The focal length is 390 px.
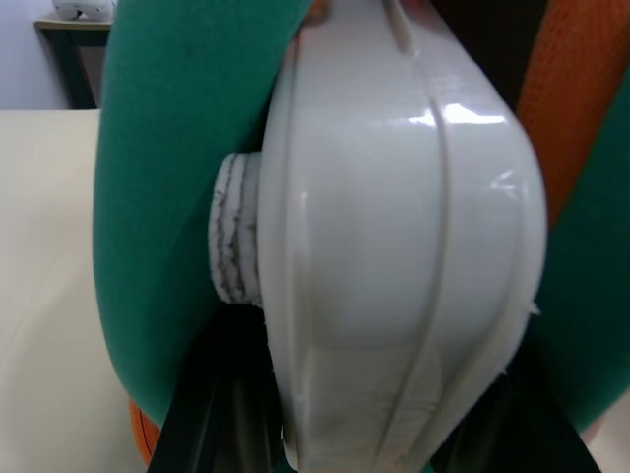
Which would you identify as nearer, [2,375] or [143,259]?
[143,259]

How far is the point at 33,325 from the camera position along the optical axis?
25.3cm

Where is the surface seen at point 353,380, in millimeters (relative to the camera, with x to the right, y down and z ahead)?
(6, 22, 58)

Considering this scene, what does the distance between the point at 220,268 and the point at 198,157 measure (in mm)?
17

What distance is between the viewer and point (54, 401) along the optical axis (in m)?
0.215

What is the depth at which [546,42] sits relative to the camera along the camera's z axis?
0.060 m

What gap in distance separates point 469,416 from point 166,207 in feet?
0.206

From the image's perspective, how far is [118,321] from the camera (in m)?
0.068

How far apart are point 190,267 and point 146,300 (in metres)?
0.010

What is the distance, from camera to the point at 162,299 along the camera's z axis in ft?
0.214

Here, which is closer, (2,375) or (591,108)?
(591,108)

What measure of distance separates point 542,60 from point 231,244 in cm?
5.7

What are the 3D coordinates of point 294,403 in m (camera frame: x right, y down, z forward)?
(-0.003, 0.026, 0.061)

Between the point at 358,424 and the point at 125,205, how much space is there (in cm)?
5.1

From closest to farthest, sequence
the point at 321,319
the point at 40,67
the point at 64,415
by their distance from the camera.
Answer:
the point at 321,319 → the point at 64,415 → the point at 40,67

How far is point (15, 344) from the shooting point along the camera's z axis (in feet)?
0.794

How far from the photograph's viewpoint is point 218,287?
62 millimetres

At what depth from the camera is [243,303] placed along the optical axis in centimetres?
6.2

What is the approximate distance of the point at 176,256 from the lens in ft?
0.206

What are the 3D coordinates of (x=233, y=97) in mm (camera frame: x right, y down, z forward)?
(-12, -21, 56)

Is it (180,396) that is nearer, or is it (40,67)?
(180,396)

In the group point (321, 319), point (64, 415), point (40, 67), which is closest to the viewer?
point (321, 319)

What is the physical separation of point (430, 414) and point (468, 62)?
0.189 ft
